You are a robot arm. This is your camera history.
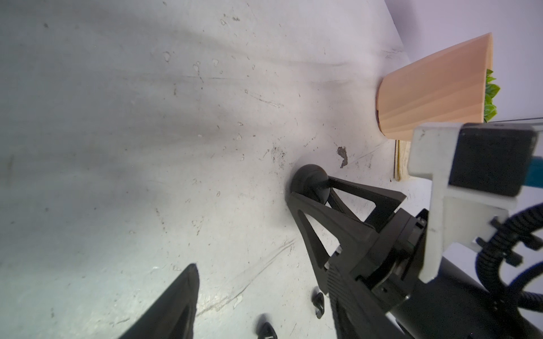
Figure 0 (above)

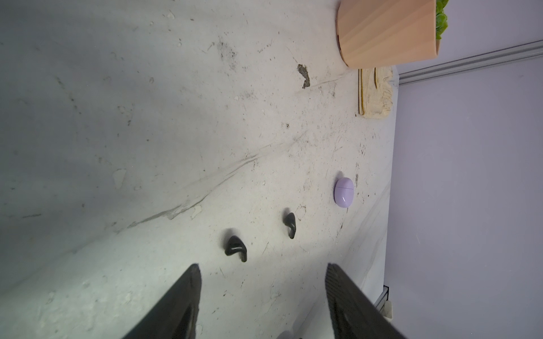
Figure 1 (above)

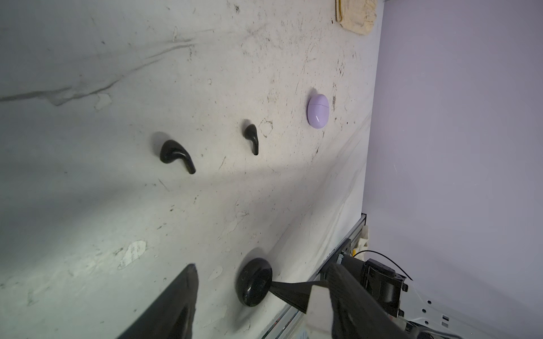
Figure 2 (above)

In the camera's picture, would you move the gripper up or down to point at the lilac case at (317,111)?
up
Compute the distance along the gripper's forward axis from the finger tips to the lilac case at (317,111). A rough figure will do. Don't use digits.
two hundred thirty millimetres
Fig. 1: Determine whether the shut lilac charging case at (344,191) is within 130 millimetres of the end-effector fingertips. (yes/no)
no
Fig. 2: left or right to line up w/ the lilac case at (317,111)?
right
